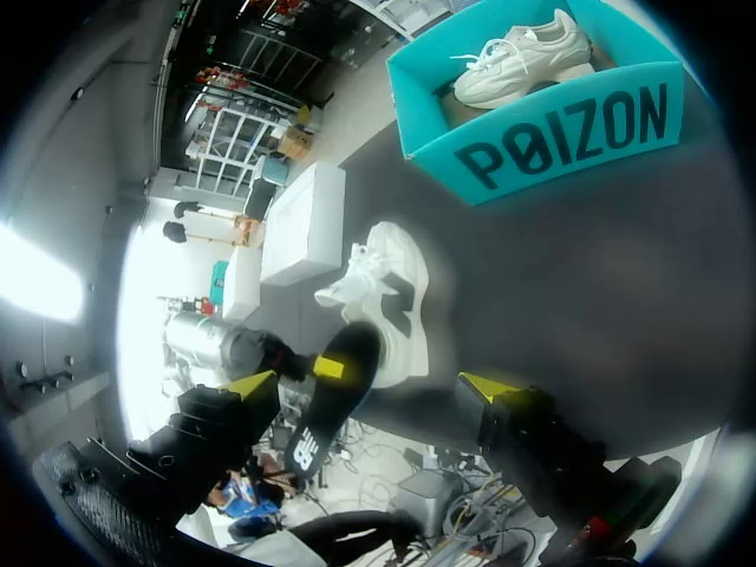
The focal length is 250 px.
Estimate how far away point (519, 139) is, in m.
0.202
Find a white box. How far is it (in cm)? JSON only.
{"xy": [305, 219], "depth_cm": 59.1}
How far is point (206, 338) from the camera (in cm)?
35.7
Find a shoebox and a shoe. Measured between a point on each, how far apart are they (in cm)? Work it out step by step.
Shoebox: at (545, 121), depth ~ 16.4 cm
Shoe: at (382, 288), depth ~ 38.0 cm
Gap in the image plane ~ 23.5 cm
Depth gap = 38.0 - 16.4 = 21.6 cm
Total distance = sqrt(gap in the image plane**2 + depth gap**2) = sqrt(23.5**2 + 21.6**2) = 31.9 cm
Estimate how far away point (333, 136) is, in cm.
246.0
